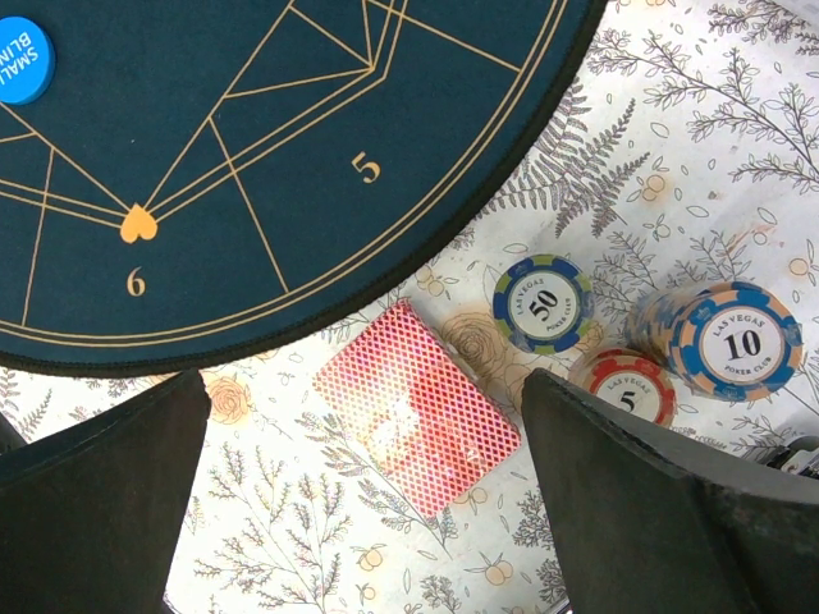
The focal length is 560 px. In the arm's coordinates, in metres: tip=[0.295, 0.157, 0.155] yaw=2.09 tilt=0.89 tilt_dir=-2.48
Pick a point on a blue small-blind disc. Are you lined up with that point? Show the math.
Blue small-blind disc: pixel (15, 58)
Spot straight below the gripper: (411, 350)
Gap right in the picture ≈ -0.233 m
Gap up in the picture ≈ 0.172 m
Picture right, in the arm's axes = (cos(yaw), sin(yaw)) = (cos(2.09), sin(2.09)) = (-0.496, 0.868)
Picture up, in the arm's axes = (-sin(yaw), cos(yaw)) = (-0.868, -0.496)
Move = gap right × picture right + gap up × picture up = -0.233 × (-0.496, 0.868) + 0.172 × (-0.868, -0.496) = (-0.034, -0.288) m
Goal = tip + move = (0.295, 0.157) + (-0.034, -0.288) = (0.261, -0.131) m
Distance to move = √((-0.034)² + (-0.288)²) = 0.290 m
Lined up (within 0.02 m)? 0.290 ≥ 0.02, so no
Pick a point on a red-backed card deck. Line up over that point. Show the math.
Red-backed card deck: pixel (434, 431)
Spot straight below the gripper: (411, 350)
Gap right in the picture ≈ 0.012 m
Gap up in the picture ≈ -0.040 m
Picture right, in the arm's axes = (cos(yaw), sin(yaw)) = (cos(2.09), sin(2.09)) = (-0.496, 0.868)
Picture up, in the arm's axes = (-sin(yaw), cos(yaw)) = (-0.868, -0.496)
Move = gap right × picture right + gap up × picture up = 0.012 × (-0.496, 0.868) + (-0.040) × (-0.868, -0.496) = (0.029, 0.030) m
Goal = tip + move = (0.295, 0.157) + (0.029, 0.030) = (0.324, 0.187) m
Distance to move = √(0.029² + 0.030²) = 0.042 m
Already lined up (within 0.02 m)? 0.042 ≥ 0.02, so no
